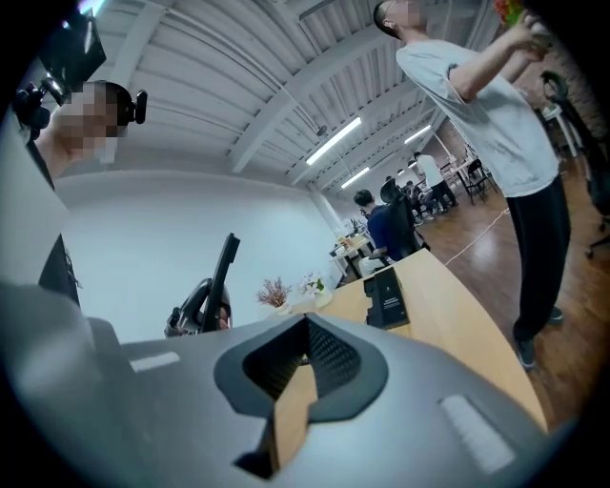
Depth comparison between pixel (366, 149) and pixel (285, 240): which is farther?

Pixel (366, 149).

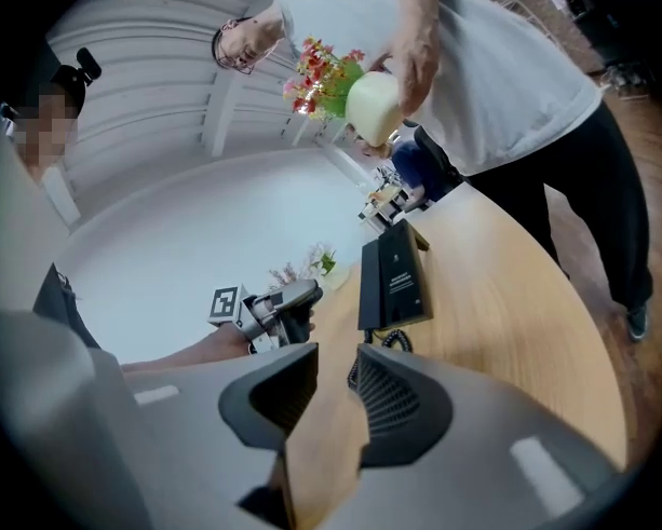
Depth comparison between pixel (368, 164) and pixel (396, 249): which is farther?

Pixel (368, 164).

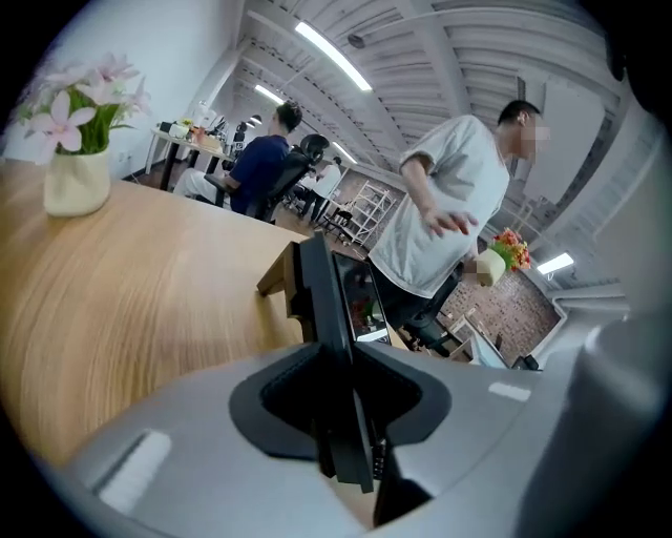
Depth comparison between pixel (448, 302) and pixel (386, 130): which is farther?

Pixel (448, 302).

